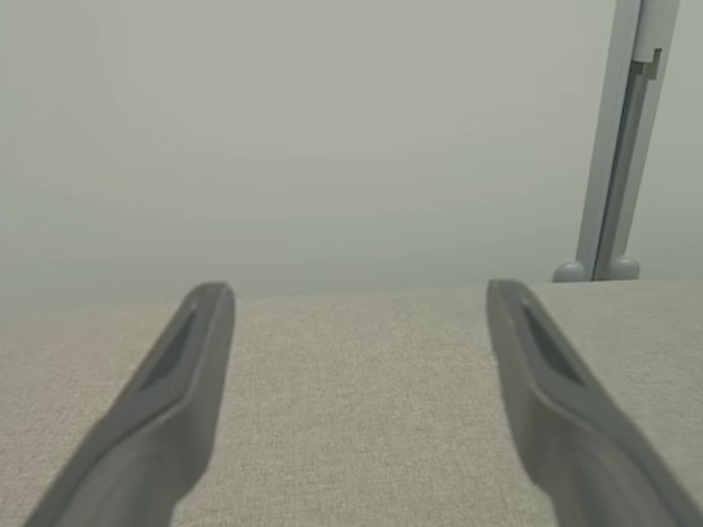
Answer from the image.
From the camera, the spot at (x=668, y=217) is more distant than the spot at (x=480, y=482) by 49.8 centimeters.
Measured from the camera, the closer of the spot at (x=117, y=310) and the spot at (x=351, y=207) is the spot at (x=117, y=310).
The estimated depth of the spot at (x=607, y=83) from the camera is 71.8 centimeters.
